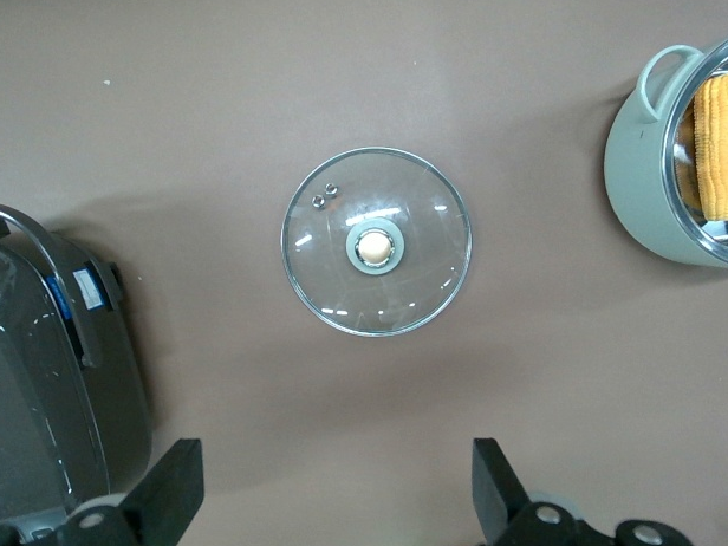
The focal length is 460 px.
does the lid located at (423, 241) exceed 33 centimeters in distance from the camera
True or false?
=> true
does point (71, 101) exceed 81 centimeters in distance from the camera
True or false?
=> false
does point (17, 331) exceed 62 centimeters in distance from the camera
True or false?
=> false
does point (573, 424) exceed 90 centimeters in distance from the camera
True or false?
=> false
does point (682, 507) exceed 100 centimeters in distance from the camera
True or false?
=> false
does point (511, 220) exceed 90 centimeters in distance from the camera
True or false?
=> false
